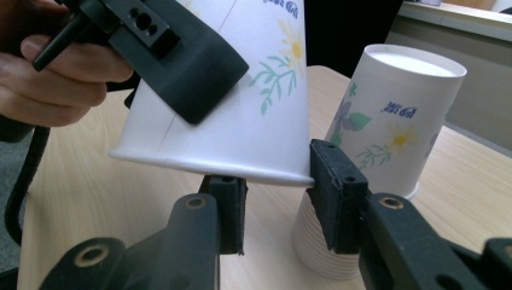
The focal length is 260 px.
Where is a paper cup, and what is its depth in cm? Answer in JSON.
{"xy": [406, 81], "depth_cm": 12.9}
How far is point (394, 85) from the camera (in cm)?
13.2
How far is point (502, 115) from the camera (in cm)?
126.9
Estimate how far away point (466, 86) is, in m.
1.370
